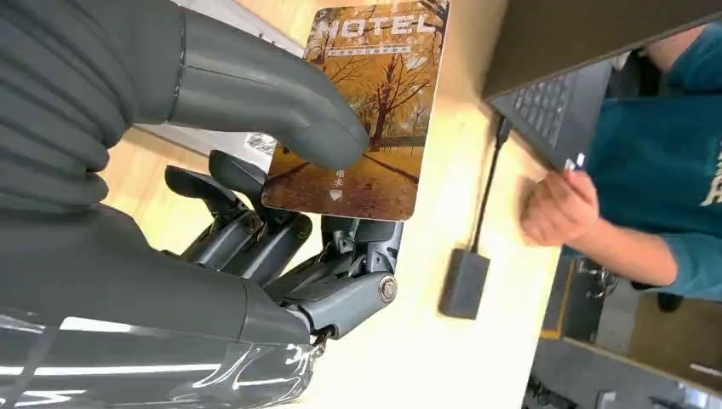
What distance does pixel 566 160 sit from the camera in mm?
490

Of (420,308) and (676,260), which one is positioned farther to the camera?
(676,260)

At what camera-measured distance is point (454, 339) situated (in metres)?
0.399

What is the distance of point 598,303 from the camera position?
2.632m

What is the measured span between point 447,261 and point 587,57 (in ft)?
0.708

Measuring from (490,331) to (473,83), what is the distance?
286 mm

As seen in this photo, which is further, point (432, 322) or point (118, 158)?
point (432, 322)

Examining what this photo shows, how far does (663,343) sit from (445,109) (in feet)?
8.598

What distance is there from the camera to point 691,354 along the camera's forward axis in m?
2.007

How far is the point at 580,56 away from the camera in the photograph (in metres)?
0.277

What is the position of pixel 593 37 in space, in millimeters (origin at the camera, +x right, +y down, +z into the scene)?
(172, -126, 270)

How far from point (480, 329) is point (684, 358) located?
7.849 feet

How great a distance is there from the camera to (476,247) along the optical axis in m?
0.395

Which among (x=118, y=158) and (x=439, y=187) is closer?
(x=118, y=158)

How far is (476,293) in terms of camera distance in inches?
15.51

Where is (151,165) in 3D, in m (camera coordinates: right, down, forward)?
(-0.116, -0.023, 0.201)

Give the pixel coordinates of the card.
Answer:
[366,111]

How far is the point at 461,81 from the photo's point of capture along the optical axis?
0.367 metres
